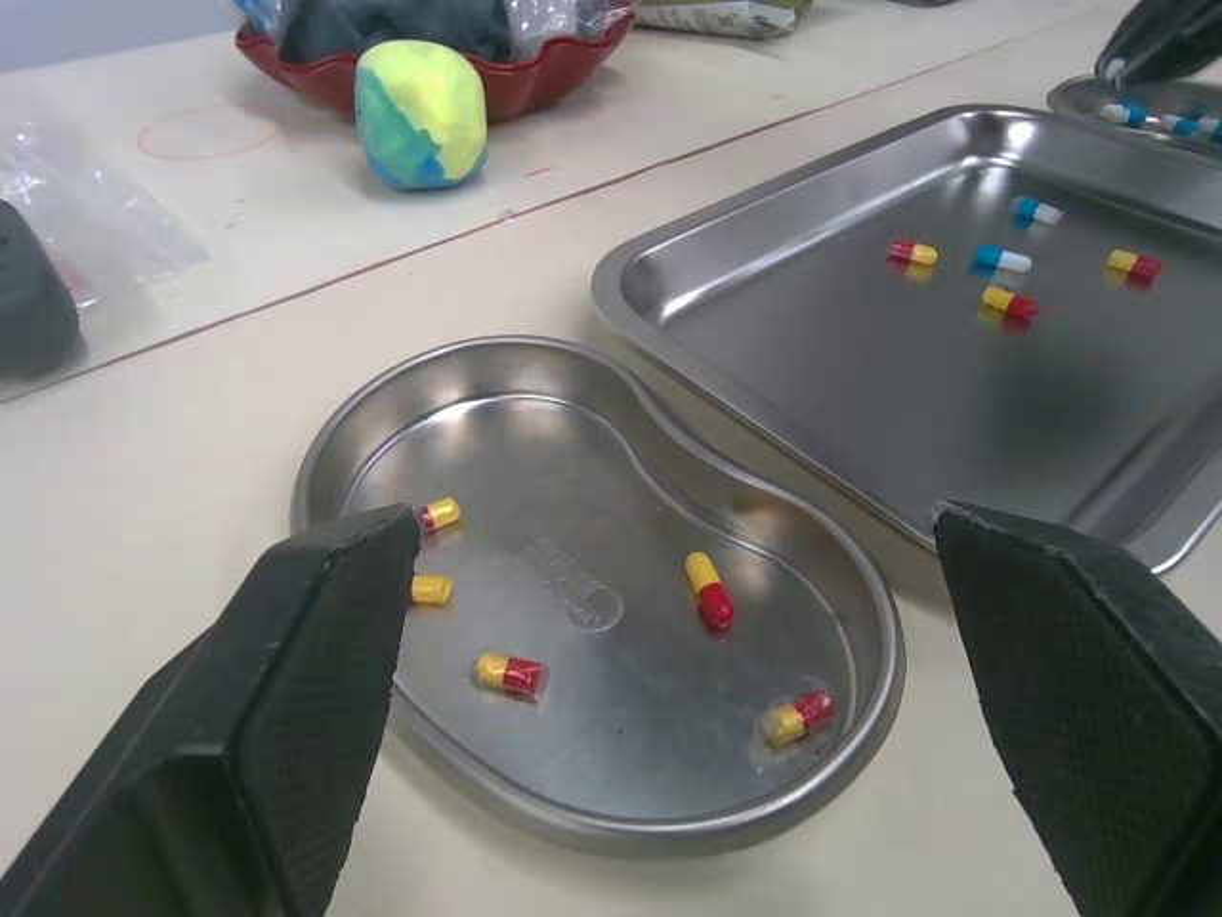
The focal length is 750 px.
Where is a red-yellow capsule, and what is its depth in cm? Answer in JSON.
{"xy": [701, 574], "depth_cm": 20.4}
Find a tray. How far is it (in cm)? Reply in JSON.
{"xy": [587, 495], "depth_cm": 23.1}
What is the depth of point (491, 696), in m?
0.184
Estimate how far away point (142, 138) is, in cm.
43.8
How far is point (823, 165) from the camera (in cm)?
35.4
